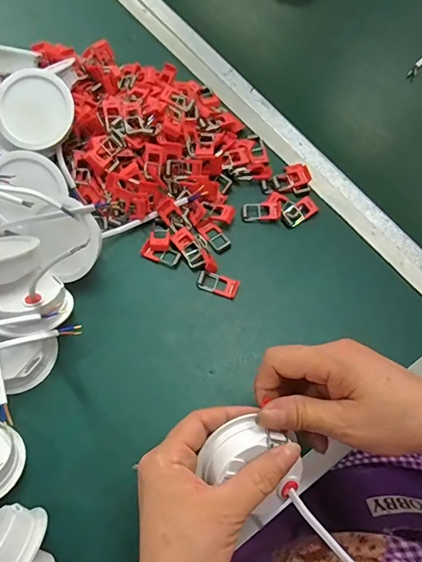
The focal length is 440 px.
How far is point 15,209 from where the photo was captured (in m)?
0.41

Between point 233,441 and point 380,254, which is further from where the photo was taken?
point 380,254

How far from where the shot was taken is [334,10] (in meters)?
0.61

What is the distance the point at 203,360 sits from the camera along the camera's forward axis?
0.38m

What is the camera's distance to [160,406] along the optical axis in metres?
0.36

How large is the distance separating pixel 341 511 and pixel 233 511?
0.25 metres

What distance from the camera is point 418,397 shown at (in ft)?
0.81

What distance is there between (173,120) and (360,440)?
35.2 cm

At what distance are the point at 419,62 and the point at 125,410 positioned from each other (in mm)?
521

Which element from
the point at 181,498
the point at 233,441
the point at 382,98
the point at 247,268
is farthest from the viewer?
the point at 382,98

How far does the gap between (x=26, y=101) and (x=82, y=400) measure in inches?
10.96

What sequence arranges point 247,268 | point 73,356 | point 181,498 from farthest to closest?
1. point 247,268
2. point 73,356
3. point 181,498

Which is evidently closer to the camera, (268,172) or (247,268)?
(247,268)

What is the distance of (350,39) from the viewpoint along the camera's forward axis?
60.4cm

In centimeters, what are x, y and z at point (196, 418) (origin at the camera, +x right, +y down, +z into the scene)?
(-0.9, 8.8, 27.2)

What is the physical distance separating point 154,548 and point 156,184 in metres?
0.31

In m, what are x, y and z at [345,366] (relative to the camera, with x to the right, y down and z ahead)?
(0.079, 0.052, 0.260)

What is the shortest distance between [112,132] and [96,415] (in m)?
0.27

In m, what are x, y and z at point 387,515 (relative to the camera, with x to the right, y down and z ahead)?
(0.170, 0.227, 0.406)

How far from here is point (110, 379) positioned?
1.214ft

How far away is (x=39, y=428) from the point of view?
1.142 ft

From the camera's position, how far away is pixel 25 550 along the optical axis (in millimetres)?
261

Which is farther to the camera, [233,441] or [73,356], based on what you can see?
[73,356]
